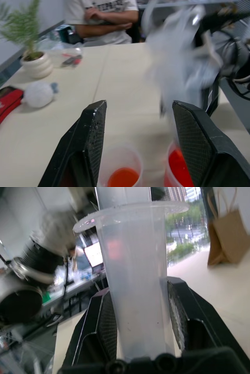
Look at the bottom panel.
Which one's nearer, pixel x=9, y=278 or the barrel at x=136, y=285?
The barrel at x=136, y=285.
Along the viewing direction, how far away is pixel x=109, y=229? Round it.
0.08 metres.
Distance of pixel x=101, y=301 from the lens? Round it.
0.08 metres.
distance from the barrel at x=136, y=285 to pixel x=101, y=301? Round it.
0.02 metres.
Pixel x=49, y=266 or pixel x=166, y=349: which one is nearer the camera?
Pixel x=166, y=349.
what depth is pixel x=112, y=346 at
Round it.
0.07 metres.
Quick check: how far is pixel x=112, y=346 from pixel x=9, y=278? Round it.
0.24 metres.
